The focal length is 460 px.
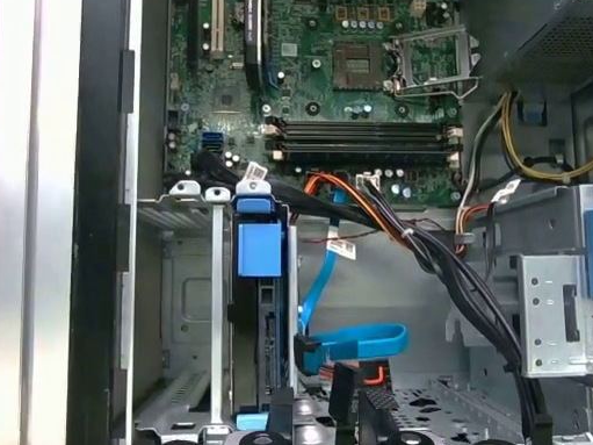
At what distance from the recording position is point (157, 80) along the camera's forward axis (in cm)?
34.5

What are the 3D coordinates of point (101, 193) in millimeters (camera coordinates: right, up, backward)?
(-90, 13, -212)

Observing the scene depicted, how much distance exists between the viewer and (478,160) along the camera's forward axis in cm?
38.4

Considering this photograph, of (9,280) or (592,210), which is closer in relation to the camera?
(592,210)

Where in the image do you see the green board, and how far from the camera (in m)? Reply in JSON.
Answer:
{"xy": [326, 64], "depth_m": 0.391}

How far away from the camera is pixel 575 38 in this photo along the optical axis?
29.7 cm

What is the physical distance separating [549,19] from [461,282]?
16.8cm

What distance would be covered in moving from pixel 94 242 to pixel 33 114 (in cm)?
24.8

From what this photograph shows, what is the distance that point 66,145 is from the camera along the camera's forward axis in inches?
15.36

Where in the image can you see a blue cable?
(353, 343)

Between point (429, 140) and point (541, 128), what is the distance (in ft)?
0.361

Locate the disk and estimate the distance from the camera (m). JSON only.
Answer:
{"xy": [259, 252], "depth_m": 0.230}

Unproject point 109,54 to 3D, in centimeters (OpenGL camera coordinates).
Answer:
(-8.9, 8.0, -22.0)

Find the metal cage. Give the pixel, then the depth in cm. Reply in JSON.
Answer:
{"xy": [190, 331], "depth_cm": 37.3}

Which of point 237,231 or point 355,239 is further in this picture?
point 355,239

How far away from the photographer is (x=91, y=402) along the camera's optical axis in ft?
0.660

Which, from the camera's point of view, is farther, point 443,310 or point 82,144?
point 443,310

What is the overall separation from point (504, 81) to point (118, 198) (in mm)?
305

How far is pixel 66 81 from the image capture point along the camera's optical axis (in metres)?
0.397

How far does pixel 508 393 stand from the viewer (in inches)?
12.30

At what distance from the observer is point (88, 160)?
0.700 ft
